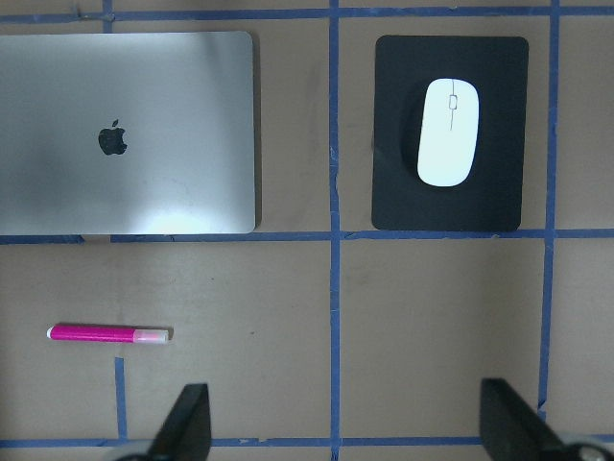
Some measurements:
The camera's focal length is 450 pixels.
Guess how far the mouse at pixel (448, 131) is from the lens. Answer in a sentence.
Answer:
Its depth is about 46.6 cm.
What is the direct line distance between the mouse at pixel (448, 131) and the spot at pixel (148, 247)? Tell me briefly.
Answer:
Close to 35.1 cm.
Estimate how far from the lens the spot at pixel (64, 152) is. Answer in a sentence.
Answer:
It's about 48.4 cm away.
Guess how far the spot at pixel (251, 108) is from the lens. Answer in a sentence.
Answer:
The spot at pixel (251, 108) sits about 48.1 cm away.
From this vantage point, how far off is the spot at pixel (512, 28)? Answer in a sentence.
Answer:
It's 48.0 cm away.
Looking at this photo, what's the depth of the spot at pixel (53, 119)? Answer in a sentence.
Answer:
It's roughly 48.1 cm from the lens.
